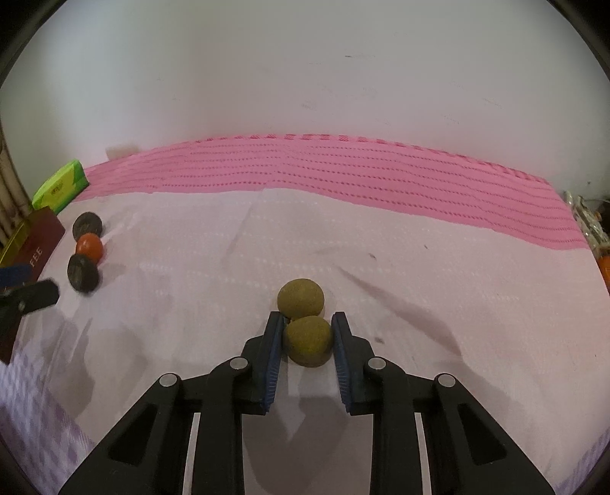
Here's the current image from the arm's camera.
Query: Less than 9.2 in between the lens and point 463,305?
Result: yes
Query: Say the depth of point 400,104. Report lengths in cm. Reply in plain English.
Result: The camera is separated from point 400,104 by 25 cm.
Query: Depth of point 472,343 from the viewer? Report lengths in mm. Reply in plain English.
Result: In this image, the depth of point 472,343 is roughly 110 mm.
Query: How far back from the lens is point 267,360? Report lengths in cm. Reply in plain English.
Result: The camera sees point 267,360 at a depth of 8 cm.
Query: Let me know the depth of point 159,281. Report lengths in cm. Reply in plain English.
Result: Point 159,281 appears at a camera distance of 15 cm.
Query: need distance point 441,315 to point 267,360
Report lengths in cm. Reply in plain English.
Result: Taking depth into account, point 441,315 and point 267,360 are 11 cm apart.
